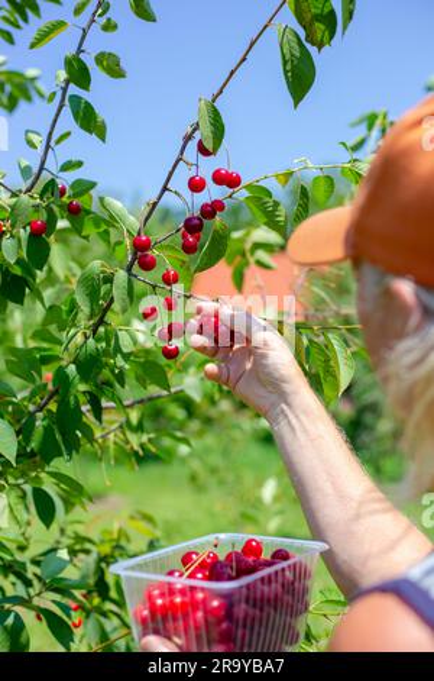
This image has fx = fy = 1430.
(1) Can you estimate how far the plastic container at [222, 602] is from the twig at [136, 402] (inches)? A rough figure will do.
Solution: 33 in.
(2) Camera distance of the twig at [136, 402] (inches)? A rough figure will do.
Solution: 76 in.
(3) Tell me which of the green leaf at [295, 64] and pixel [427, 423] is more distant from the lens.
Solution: The green leaf at [295, 64].
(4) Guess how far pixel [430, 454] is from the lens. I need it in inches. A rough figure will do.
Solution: 41 in.
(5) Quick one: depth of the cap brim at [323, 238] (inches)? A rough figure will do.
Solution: 46 in.
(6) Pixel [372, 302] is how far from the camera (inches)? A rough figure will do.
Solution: 42 in.
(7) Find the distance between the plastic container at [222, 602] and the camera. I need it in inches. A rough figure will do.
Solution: 44 in.
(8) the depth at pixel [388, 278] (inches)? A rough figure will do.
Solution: 42 in.
